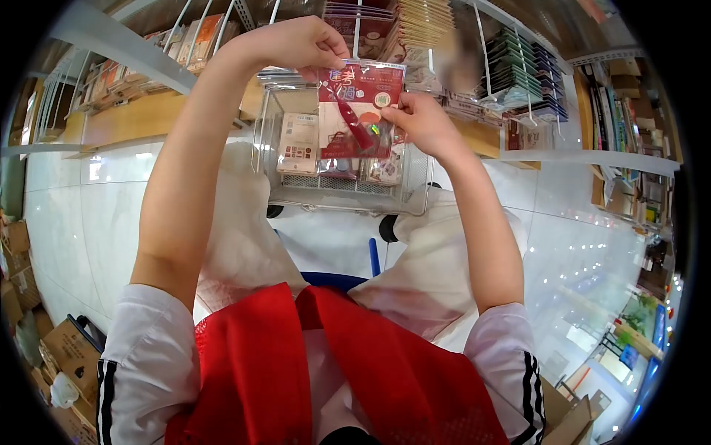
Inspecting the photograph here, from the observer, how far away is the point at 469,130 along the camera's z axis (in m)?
0.62

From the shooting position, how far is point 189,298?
0.590 ft

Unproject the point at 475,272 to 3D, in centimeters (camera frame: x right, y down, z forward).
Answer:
(16.9, 6.4, 25.1)

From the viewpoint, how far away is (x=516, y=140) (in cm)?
59.5

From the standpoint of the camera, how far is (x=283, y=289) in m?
0.24

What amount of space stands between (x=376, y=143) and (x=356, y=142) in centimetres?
2.9

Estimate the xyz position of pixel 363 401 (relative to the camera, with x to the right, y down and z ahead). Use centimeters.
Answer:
(1.8, 15.1, 14.8)

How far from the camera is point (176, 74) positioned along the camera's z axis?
0.692ft

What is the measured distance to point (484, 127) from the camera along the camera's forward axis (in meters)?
0.61

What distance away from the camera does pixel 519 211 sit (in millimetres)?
813

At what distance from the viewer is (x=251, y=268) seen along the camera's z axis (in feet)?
0.96

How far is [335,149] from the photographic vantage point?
0.30 metres

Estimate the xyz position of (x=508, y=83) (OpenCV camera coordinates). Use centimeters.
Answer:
(31.1, -26.0, 28.0)

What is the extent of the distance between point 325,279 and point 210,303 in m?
0.29
